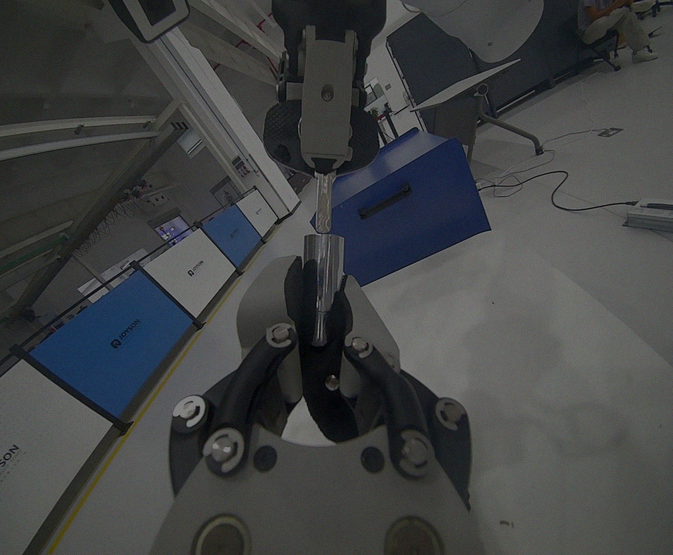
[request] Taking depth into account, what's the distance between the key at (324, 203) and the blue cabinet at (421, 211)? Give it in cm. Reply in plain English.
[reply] Around 58.3 centimetres.
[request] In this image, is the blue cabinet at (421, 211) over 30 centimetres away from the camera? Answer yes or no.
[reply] Yes
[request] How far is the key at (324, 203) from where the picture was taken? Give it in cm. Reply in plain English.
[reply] Somewhere near 12.6 centimetres.
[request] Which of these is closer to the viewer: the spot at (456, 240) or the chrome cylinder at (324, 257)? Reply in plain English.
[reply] the chrome cylinder at (324, 257)
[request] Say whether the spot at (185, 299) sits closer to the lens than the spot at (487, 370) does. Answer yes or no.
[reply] No
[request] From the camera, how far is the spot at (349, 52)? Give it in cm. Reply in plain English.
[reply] Close to 10.1 centimetres.
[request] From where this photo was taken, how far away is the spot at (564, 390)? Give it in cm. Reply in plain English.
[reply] Roughly 26.4 centimetres from the viewpoint.
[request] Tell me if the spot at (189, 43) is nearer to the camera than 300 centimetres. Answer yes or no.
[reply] No
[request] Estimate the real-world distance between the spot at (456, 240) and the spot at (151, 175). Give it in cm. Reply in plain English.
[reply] That's roughly 718.1 centimetres.
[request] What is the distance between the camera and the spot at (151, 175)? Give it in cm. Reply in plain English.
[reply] That's 578.7 centimetres.
